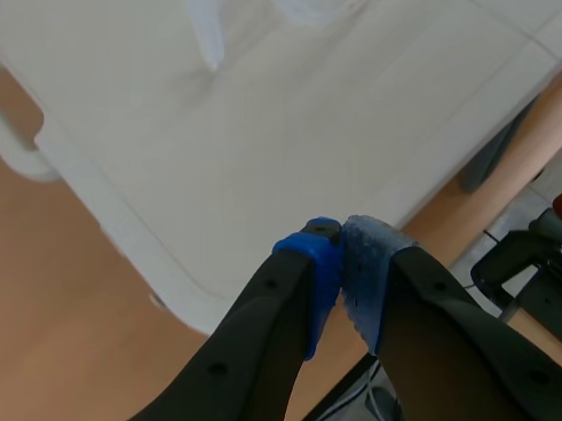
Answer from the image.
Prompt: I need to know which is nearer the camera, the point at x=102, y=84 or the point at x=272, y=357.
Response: The point at x=272, y=357 sits closer.

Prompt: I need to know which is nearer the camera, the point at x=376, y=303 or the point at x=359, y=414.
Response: The point at x=376, y=303 sits closer.

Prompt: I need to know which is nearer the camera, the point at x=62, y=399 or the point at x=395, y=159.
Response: The point at x=395, y=159 sits closer.

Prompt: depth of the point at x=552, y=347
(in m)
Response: The camera is 0.408 meters from the point at x=552, y=347.

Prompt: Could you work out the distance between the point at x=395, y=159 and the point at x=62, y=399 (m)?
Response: That's roughly 0.458 meters.

